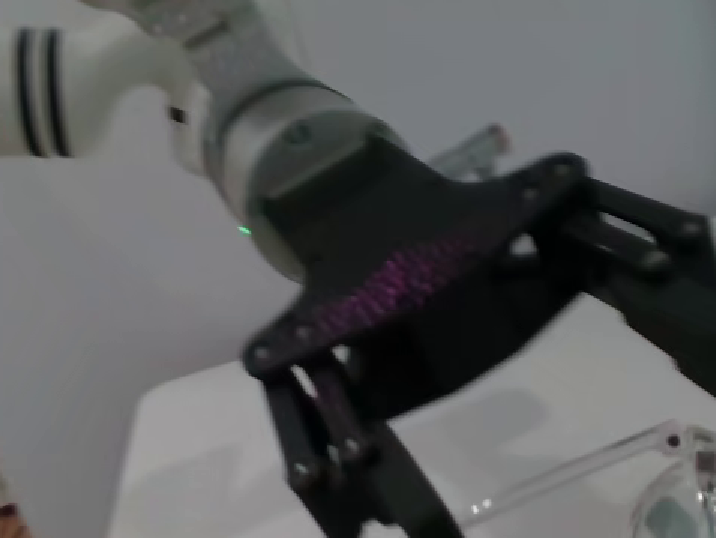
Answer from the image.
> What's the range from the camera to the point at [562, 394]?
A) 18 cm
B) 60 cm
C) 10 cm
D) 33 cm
B) 60 cm
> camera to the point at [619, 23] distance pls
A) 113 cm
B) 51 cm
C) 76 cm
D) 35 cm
C) 76 cm
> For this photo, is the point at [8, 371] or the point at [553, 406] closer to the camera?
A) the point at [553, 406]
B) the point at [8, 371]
A) the point at [553, 406]
